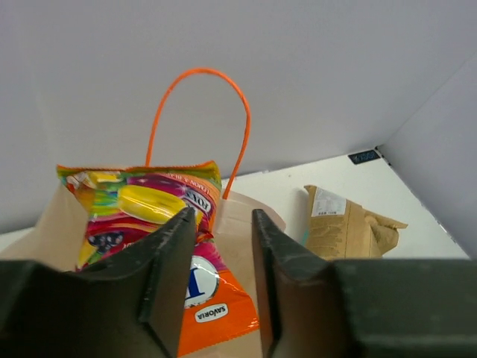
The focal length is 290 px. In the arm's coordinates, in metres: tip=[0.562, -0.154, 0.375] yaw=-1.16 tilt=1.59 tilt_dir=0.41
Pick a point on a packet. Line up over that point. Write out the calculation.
Packet: at (128, 201)
Spot straight below the gripper: (196, 274)
Error right in the picture ≈ -0.055 m
Error up in the picture ≈ 0.035 m
Picture right, in the arm's axes = (cos(yaw), sin(yaw)) = (cos(-1.16), sin(-1.16)) = (0.399, -0.917)
Picture up, in the arm's axes = (-sin(yaw), cos(yaw)) = (0.917, 0.399)
Move = error right × picture right + error up × picture up = -0.055 × (0.399, -0.917) + 0.035 × (0.917, 0.399) = (0.010, 0.064) m
Goal = tip + move = (0.562, -0.154) + (0.010, 0.064) = (0.572, -0.090) m
Distance to move = √(0.010² + 0.064²) = 0.065 m
Lined up already (within 0.02 m)? 0.065 ≥ 0.02, so no
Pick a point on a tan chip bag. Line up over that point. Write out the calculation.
Tan chip bag: at (345, 230)
Spot straight below the gripper: (196, 274)
Error right in the picture ≈ 0.264 m
Error up in the picture ≈ 0.170 m
Picture right, in the arm's axes = (cos(yaw), sin(yaw)) = (cos(-1.16), sin(-1.16)) = (0.399, -0.917)
Picture up, in the arm's axes = (-sin(yaw), cos(yaw)) = (0.917, 0.399)
Move = error right × picture right + error up × picture up = 0.264 × (0.399, -0.917) + 0.170 × (0.917, 0.399) = (0.261, -0.174) m
Goal = tip + move = (0.562, -0.154) + (0.261, -0.174) = (0.823, -0.328) m
Distance to move = √(0.261² + (-0.174)²) = 0.314 m
Lined up already (within 0.02 m)? 0.314 ≥ 0.02, so no
